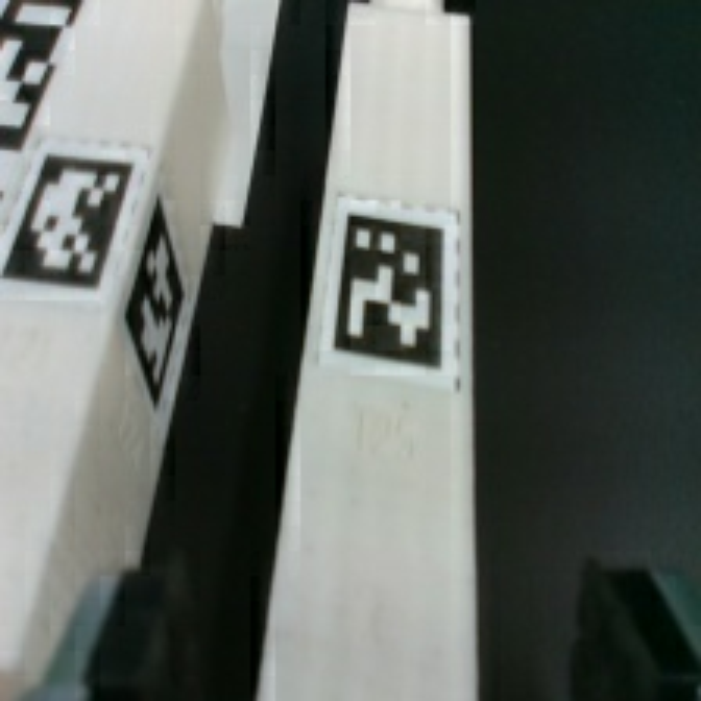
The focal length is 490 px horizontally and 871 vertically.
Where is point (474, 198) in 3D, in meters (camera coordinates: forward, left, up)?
(0.145, -0.035, 0.024)

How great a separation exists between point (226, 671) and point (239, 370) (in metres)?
0.042

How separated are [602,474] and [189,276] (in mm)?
103

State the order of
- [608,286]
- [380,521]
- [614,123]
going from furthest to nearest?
1. [614,123]
2. [608,286]
3. [380,521]

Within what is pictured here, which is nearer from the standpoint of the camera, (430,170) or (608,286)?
(430,170)

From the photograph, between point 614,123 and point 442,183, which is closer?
point 442,183

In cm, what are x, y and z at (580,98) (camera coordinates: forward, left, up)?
(16.1, -7.3, 4.5)

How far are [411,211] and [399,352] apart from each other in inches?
0.81

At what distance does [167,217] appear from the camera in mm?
112

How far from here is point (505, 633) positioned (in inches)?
3.99

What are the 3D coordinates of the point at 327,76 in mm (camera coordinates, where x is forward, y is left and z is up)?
(164, 9, 50)

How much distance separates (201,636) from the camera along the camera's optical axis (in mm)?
101

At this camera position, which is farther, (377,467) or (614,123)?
(614,123)

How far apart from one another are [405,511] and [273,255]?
7.2 cm

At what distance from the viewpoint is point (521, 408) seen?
120 millimetres

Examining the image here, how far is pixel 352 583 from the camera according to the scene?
0.074m

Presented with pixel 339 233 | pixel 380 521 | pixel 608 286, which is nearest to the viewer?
pixel 380 521

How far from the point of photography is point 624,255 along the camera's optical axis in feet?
0.451

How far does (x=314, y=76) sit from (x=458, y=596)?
0.388 ft

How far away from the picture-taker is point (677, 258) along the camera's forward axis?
137 mm

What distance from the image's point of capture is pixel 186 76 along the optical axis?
11.9 cm

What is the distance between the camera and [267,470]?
0.114 meters

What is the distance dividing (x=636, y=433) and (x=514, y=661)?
1.81 inches
